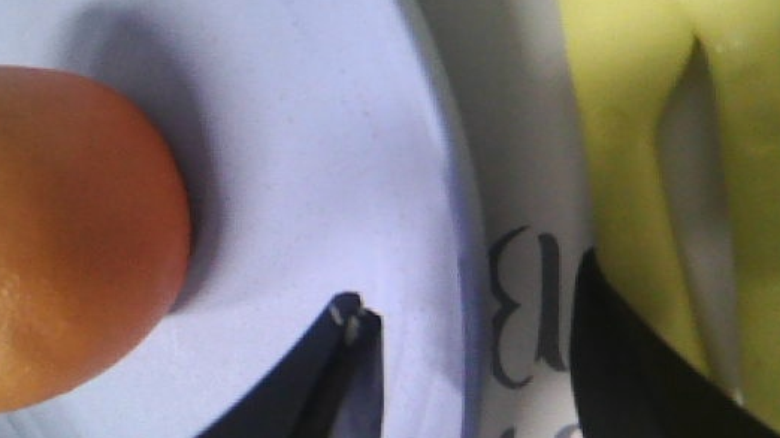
side offset from the fingertips to the orange at (84, 193)	70 millimetres to the left.
tool-frame up/down offset to the orange at (84, 193)	15 millimetres up.
the orange at (84, 193) along-axis offset from fingertips	24 millimetres.
